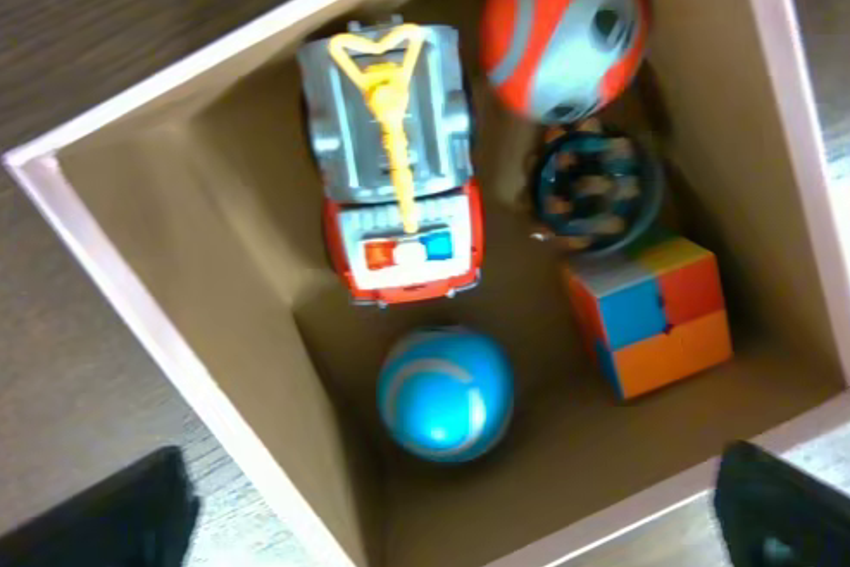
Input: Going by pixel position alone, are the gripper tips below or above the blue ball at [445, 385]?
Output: Below
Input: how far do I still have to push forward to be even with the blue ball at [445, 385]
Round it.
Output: About 0.11 metres
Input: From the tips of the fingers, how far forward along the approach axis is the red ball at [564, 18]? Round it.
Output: About 0.12 metres
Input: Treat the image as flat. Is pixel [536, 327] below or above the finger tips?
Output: Above
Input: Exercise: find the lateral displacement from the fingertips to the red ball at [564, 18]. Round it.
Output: Right 0.03 metres
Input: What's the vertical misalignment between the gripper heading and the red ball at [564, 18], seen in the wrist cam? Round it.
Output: Up 0.07 metres
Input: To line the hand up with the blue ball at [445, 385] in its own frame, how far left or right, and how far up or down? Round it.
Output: Left 0.01 metres / down 0.07 metres
